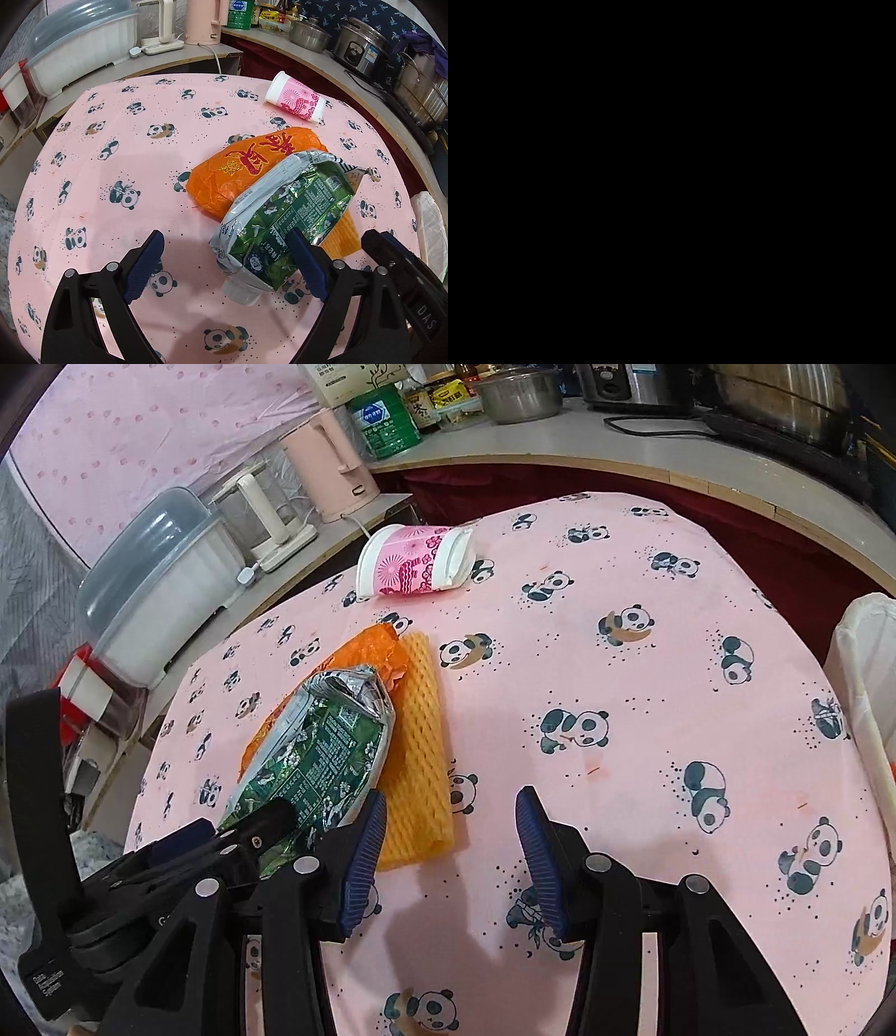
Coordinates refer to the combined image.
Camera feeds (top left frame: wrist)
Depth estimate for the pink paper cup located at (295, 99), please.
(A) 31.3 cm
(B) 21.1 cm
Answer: (B)
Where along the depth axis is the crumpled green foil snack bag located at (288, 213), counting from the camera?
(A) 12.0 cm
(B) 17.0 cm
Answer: (A)
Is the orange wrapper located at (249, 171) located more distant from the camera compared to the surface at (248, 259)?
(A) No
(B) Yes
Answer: (B)
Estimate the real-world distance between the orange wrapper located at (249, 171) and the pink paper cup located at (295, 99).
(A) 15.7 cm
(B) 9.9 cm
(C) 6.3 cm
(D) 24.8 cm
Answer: (A)
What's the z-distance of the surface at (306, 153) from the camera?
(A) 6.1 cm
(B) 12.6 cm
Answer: (B)
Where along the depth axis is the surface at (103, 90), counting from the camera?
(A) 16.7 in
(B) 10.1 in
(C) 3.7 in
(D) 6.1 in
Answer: (B)
